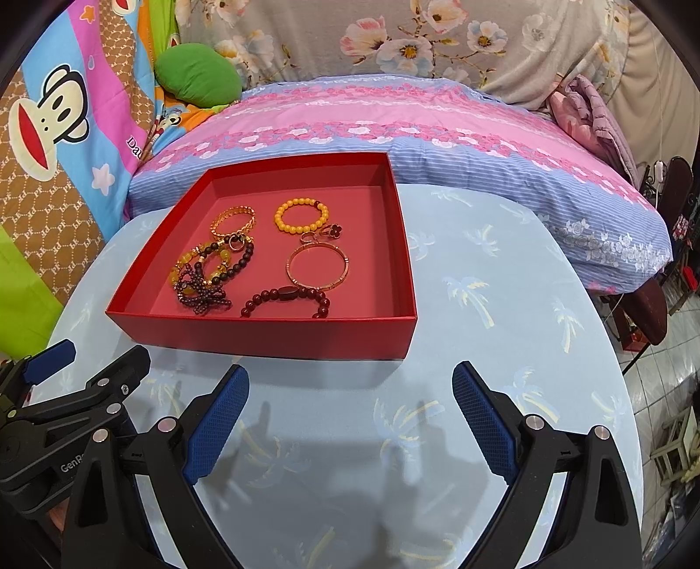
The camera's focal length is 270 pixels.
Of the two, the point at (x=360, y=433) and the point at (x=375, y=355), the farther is the point at (x=375, y=355).
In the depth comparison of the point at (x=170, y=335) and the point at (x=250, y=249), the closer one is the point at (x=170, y=335).
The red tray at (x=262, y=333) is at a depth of 6.1in.
